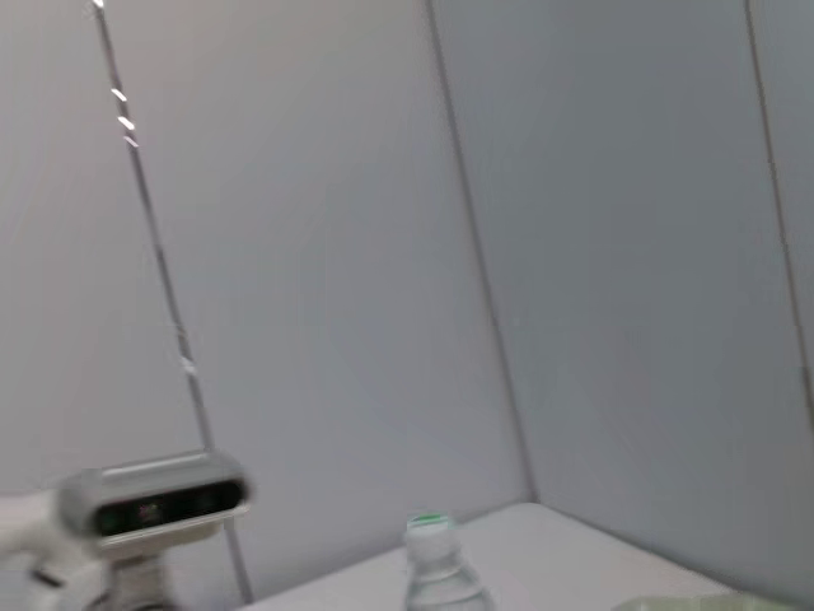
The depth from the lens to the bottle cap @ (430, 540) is 17.8 inches.
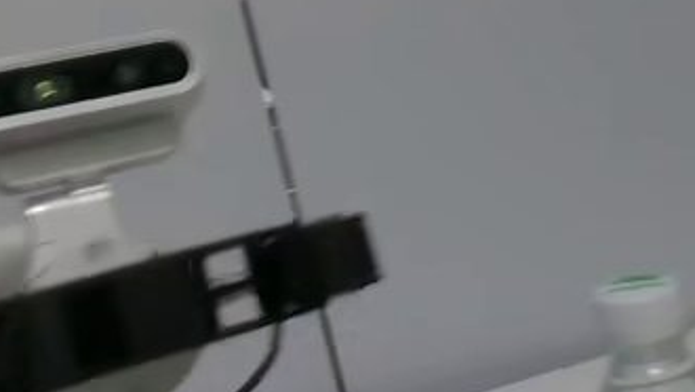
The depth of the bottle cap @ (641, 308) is 17.9 inches.
